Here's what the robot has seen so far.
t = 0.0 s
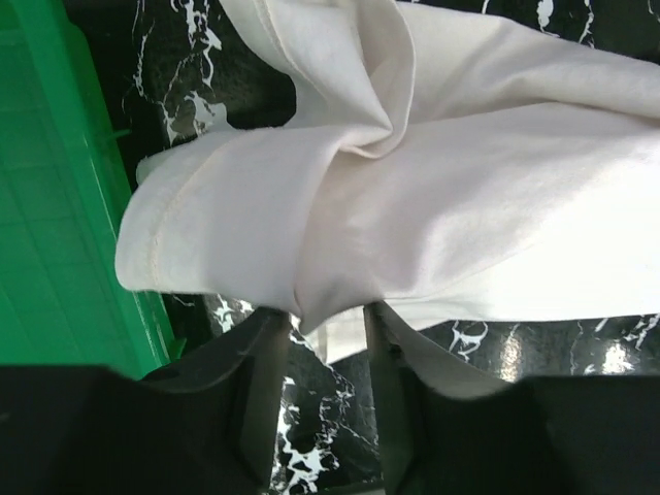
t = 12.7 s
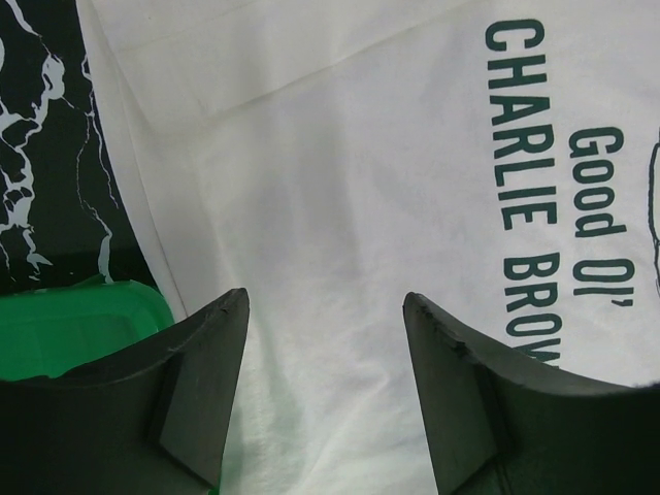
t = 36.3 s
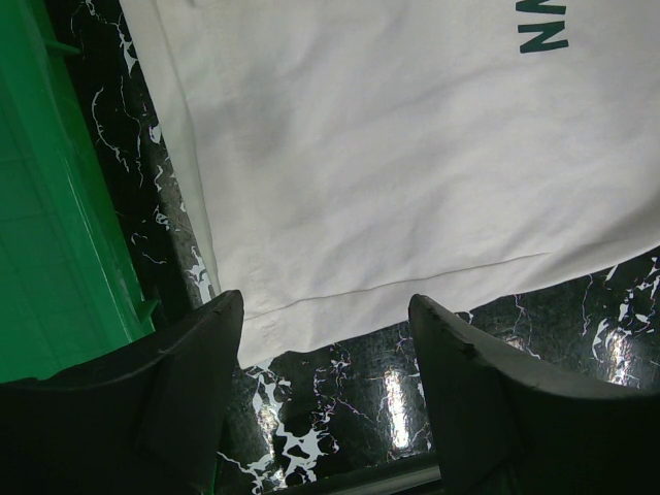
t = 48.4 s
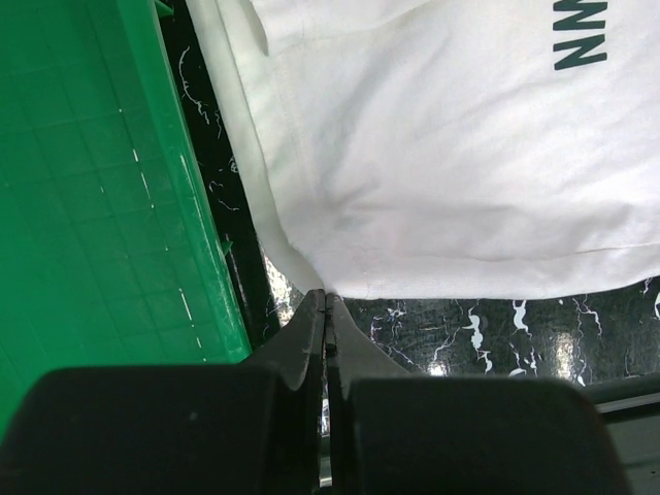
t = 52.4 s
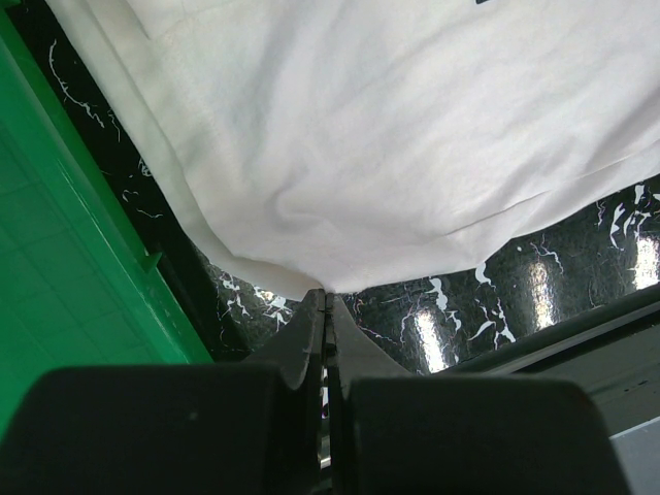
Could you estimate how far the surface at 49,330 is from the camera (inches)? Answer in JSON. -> {"result_in": 9.3}
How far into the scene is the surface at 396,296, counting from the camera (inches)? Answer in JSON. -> {"result_in": 10.9}
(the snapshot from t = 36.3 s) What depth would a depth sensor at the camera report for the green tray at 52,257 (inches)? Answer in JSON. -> {"result_in": 8.3}
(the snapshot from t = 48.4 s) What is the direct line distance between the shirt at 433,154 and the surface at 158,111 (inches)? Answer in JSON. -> {"result_in": 6.0}
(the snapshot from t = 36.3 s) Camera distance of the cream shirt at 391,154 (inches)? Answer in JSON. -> {"result_in": 8.7}
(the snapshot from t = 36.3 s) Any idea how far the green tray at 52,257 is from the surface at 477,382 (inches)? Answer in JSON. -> {"result_in": 8.7}
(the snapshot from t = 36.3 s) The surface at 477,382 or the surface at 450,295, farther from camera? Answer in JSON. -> {"result": "surface at 450,295"}
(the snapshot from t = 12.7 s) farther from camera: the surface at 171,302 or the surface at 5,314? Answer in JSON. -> {"result": "surface at 171,302"}
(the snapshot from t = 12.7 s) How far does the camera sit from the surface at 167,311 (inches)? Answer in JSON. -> {"result_in": 6.5}
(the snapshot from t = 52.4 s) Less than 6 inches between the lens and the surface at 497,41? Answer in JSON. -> {"result": false}
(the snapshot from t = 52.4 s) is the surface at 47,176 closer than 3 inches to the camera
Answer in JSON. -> {"result": false}
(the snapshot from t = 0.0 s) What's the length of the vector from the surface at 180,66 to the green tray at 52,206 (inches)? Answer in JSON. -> {"result_in": 4.0}
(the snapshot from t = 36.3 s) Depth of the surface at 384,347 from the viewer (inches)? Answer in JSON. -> {"result_in": 10.6}
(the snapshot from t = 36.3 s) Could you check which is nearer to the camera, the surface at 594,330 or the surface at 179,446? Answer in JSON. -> {"result": "surface at 179,446"}
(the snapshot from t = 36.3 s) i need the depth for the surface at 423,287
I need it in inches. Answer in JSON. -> {"result_in": 9.8}
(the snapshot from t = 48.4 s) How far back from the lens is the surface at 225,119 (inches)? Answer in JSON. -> {"result_in": 8.9}
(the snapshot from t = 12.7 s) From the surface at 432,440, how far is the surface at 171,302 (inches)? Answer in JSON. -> {"result_in": 5.5}
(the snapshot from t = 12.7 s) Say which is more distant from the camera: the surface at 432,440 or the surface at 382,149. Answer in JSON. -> {"result": "surface at 382,149"}
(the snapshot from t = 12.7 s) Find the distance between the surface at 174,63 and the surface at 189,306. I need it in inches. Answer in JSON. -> {"result_in": 4.9}
